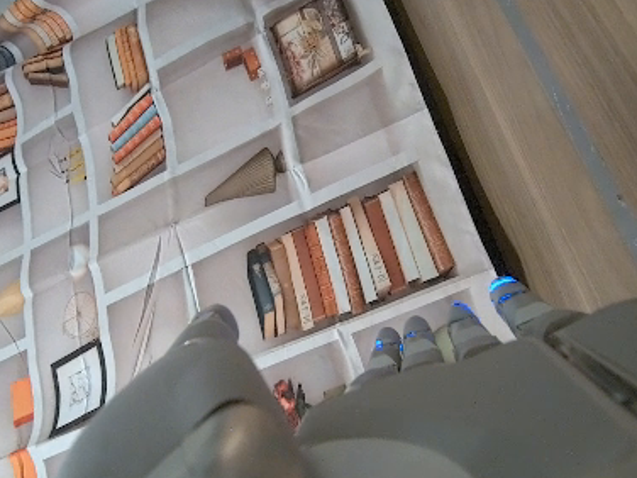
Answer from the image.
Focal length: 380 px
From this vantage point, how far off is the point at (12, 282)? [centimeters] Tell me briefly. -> Depth: 63.7 cm.
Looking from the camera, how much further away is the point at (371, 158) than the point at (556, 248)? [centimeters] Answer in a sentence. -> The gap is 18.4 cm.
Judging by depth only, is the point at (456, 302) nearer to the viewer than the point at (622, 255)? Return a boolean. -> False
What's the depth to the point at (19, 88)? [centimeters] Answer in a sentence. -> It's roughly 75.9 cm from the lens.
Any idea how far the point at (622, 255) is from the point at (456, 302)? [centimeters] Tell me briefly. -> Roughly 19.8 cm in a straight line.
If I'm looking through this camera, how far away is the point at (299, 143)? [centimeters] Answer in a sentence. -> I'd say 55.5 cm.
